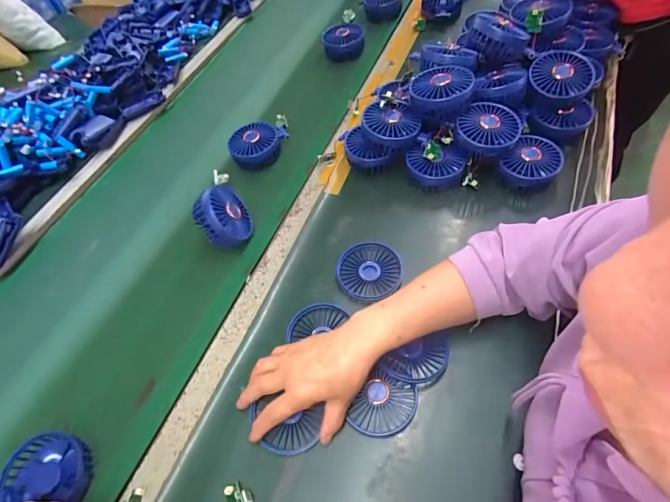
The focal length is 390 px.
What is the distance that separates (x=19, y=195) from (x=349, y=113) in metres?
0.607

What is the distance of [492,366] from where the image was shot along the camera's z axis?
437mm

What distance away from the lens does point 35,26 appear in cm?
208.1

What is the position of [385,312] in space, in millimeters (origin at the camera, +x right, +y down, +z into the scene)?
(52, 64, 403)

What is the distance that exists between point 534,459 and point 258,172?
552mm

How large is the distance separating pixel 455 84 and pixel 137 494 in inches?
24.32

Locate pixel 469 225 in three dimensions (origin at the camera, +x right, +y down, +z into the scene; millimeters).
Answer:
(195, -37, 562)

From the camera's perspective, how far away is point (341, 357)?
15.31 inches

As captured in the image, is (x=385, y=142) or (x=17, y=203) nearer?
(x=385, y=142)

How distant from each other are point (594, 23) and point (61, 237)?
103.0 centimetres

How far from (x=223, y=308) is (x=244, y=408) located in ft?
0.826

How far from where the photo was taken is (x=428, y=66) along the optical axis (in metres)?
0.600

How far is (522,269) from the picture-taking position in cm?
38.8

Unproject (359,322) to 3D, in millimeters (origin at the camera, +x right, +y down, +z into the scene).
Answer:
(25, 74, 403)

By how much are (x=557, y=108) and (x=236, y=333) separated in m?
0.578

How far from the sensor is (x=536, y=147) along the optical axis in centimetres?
57.1

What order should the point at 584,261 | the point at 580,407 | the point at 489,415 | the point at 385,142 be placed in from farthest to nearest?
the point at 385,142 > the point at 489,415 > the point at 584,261 > the point at 580,407

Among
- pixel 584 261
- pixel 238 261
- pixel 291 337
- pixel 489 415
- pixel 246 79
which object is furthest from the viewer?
pixel 246 79

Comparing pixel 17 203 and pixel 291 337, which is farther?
pixel 17 203

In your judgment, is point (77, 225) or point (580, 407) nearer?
point (580, 407)

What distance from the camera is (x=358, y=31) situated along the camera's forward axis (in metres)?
0.799

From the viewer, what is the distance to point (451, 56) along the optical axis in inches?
22.62

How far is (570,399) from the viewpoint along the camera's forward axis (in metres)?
0.233
